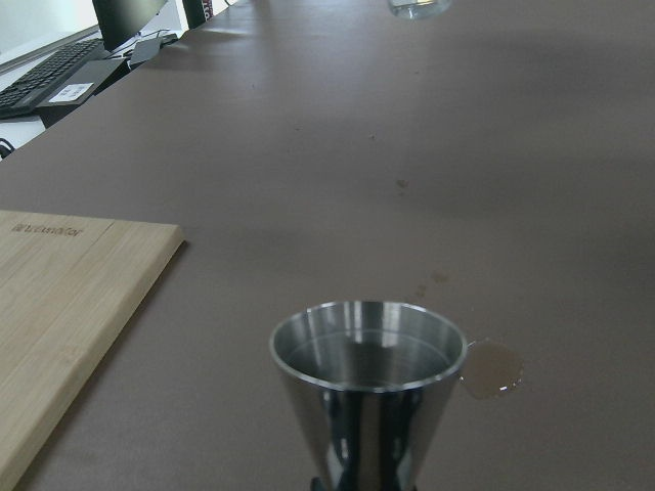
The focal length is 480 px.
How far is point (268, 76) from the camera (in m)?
0.739
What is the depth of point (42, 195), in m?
0.506
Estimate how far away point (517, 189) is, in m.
0.454
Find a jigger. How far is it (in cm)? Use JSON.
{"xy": [369, 368], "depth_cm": 14.7}
